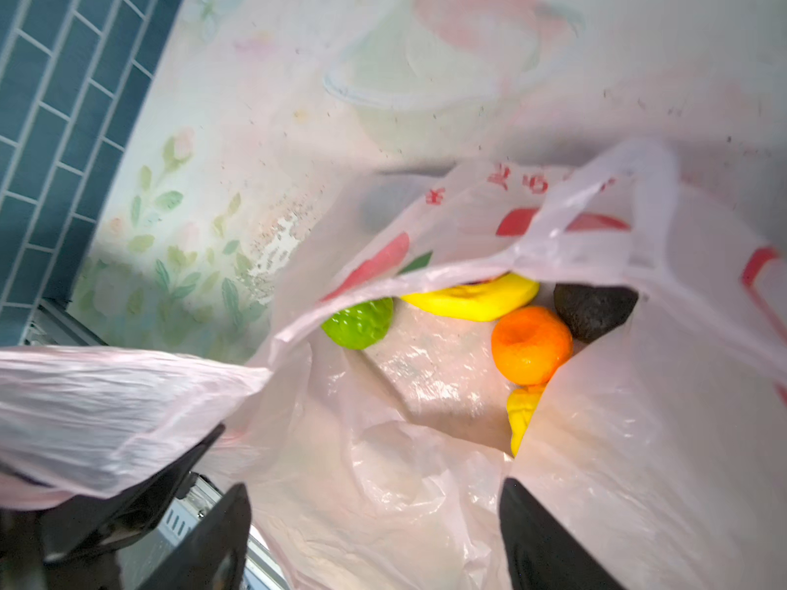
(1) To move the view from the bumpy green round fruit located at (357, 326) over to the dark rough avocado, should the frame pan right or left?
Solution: Right
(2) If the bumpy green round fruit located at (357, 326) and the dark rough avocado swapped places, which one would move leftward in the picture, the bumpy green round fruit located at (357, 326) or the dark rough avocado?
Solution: The dark rough avocado
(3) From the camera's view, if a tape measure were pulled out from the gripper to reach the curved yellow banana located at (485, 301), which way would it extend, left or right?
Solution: Right
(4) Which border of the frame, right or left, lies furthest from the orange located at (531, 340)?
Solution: Left
